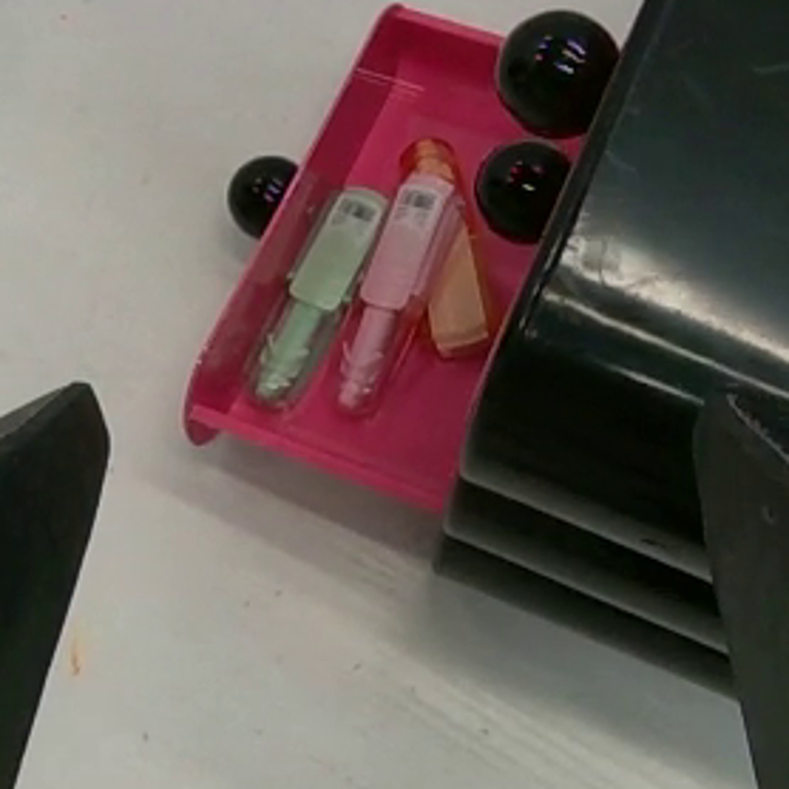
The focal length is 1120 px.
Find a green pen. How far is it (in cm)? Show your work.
Pixel: (319, 288)
Edge pixels: (269, 407), (362, 188)
Apparent size = sqrt((362 - 269)**2 + (407 - 188)**2) = 238 px
Actual size ~ 8.3 cm
Distance from the camera = focal length * actual size / apparent size = 1120 * 8.3 / 238 = 39.1 cm
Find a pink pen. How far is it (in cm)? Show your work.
Pixel: (427, 211)
Edge pixels: (345, 411), (440, 179)
Apparent size = sqrt((440 - 345)**2 + (411 - 179)**2) = 251 px
Actual size ~ 8.4 cm
Distance from the camera = focal length * actual size / apparent size = 1120 * 8.4 / 251 = 37.5 cm
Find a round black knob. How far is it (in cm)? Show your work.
Pixel: (560, 61)
Edge pixels: (530, 128), (575, 14)
Apparent size = sqrt((575 - 530)**2 + (128 - 14)**2) = 123 px
Actual size ~ 2.8 cm
Distance from the camera = focal length * actual size / apparent size = 1120 * 2.8 / 123 = 25.5 cm
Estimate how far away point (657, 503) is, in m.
0.210
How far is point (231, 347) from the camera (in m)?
0.355
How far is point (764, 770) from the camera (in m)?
0.122
